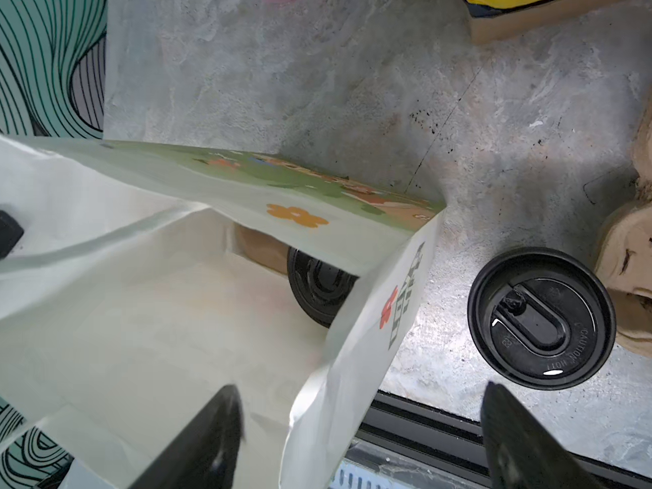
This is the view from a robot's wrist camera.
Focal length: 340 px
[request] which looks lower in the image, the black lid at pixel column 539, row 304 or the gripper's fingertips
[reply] In the image, the gripper's fingertips appear lower than the black lid at pixel column 539, row 304.
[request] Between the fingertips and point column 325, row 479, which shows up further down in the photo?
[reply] In the photo, point column 325, row 479 appears further down.
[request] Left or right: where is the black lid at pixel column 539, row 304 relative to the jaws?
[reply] Right!
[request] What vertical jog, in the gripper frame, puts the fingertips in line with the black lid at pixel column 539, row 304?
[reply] It's 0.058 m down.
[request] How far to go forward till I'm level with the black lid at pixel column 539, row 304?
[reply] 0.103 m from the fingertips.
